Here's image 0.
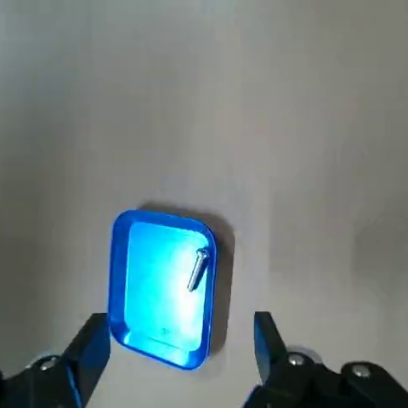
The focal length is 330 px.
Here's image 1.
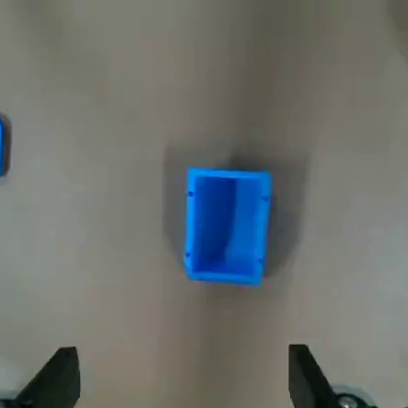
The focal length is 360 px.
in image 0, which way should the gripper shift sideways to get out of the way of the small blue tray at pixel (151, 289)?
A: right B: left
A: right
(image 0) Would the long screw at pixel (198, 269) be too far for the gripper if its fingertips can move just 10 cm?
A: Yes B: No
B: No
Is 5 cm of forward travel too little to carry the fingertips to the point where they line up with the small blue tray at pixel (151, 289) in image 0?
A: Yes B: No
A: Yes
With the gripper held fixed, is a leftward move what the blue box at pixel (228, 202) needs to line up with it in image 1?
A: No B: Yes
B: Yes
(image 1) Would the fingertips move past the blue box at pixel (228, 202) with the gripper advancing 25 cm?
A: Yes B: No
B: No
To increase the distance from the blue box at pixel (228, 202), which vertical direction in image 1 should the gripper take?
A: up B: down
B: down
